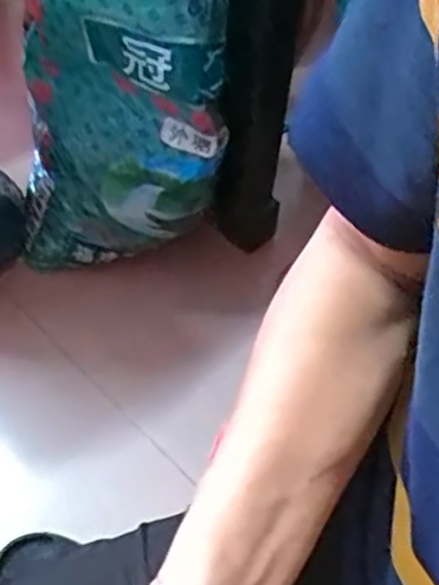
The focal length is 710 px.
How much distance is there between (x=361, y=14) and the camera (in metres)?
0.32

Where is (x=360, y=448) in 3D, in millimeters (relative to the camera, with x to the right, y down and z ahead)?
(72, 80, 372)

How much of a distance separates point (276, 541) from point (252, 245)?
0.78 metres

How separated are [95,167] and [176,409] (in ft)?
1.17

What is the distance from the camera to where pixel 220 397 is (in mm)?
1020

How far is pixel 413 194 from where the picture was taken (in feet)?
1.12

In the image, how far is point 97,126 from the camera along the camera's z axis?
0.85m

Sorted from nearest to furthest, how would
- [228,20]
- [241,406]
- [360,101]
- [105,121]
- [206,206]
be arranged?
[360,101] → [241,406] → [228,20] → [105,121] → [206,206]

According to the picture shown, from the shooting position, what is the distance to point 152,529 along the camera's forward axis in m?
0.47

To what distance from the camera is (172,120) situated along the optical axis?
2.676 ft

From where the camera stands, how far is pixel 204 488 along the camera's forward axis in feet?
1.14

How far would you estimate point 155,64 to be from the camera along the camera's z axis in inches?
28.60

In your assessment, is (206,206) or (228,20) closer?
(228,20)

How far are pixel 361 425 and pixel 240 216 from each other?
678mm

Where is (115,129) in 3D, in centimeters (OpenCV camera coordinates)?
(-12.6, -19.7, 84.6)

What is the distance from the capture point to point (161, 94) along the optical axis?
79.2cm

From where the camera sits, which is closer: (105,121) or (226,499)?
(226,499)

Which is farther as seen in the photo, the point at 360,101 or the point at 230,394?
the point at 230,394

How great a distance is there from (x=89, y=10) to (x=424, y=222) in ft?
1.66

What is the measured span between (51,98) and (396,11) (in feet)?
2.01

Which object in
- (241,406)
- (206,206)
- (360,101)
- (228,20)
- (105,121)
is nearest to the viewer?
(360,101)

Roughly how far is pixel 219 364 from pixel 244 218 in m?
0.21

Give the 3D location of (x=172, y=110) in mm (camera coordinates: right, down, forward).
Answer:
(-55, -211, 814)
